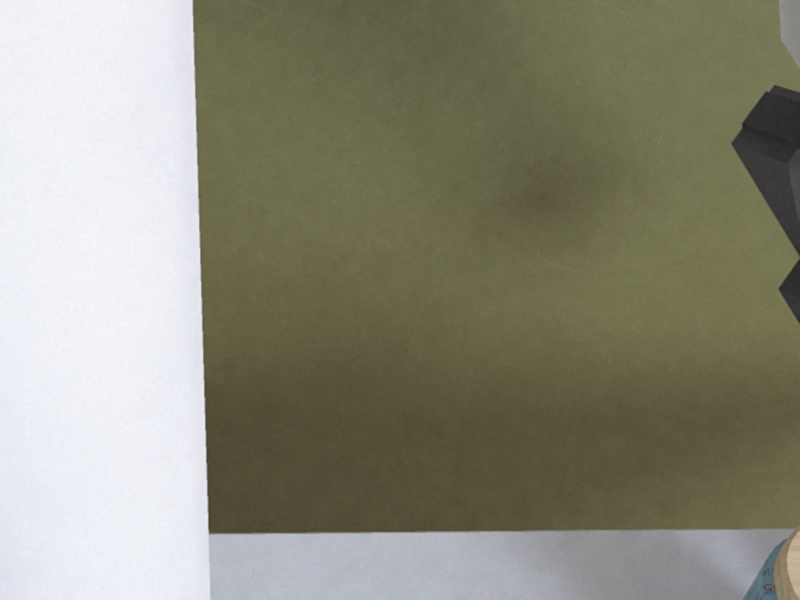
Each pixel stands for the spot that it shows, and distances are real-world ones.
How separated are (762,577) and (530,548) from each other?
164 mm

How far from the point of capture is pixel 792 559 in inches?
15.84

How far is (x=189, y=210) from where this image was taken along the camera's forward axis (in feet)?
0.58

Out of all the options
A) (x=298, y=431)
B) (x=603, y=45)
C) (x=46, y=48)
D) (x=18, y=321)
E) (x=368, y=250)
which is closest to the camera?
(x=46, y=48)

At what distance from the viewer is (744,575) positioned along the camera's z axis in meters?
0.54

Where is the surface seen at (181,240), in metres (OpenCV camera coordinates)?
(-0.043, -0.012, 0.174)

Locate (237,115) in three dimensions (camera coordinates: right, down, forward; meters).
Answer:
(-0.121, -0.138, 0.657)

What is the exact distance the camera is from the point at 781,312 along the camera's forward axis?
0.81m

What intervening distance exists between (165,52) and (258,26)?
489 mm

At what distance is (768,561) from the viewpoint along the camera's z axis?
422 mm

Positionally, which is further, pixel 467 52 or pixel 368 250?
pixel 368 250

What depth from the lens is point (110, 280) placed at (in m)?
0.16

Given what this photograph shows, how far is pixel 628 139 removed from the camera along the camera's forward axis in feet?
2.22

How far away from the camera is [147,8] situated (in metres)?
0.14

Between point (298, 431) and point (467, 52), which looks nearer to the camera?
point (467, 52)

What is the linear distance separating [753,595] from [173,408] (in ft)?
1.12

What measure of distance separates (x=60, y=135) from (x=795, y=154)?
1.181 ft

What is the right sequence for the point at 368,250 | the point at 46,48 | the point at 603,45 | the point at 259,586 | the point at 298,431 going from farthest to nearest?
1. the point at 298,431
2. the point at 368,250
3. the point at 603,45
4. the point at 259,586
5. the point at 46,48

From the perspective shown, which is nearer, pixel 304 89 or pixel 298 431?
pixel 304 89

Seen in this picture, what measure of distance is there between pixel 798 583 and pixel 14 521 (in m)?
0.34

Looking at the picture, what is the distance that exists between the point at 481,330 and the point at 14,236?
0.70m

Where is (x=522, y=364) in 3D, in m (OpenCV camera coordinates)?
(0.120, 0.063, 0.860)

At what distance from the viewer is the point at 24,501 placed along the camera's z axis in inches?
7.06
